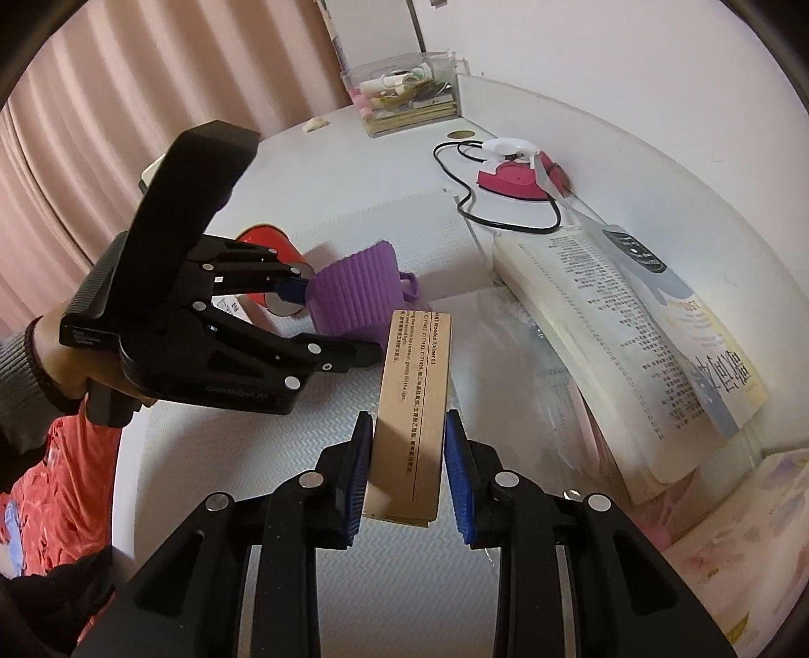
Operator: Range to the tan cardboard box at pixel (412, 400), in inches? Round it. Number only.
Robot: 5
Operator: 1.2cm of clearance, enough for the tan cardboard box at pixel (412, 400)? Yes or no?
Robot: No.
